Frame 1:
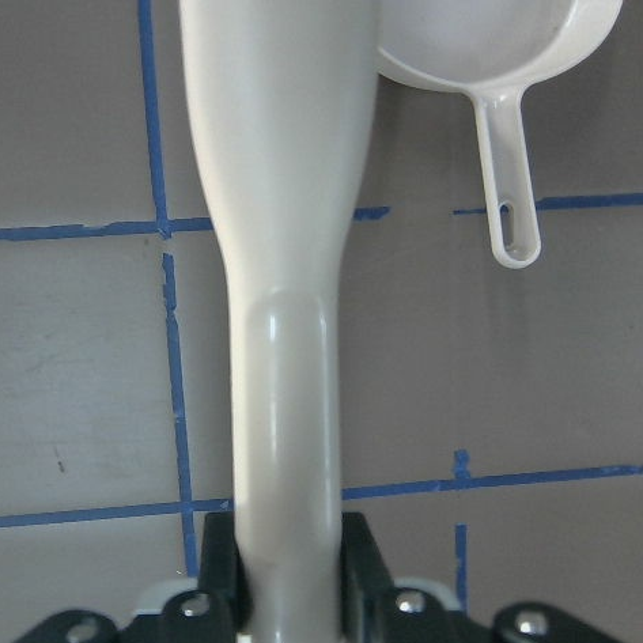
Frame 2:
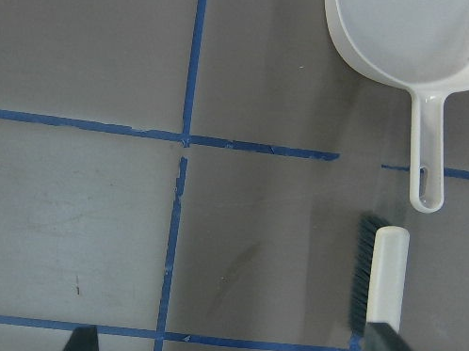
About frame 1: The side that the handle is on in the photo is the right.
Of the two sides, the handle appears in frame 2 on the right.
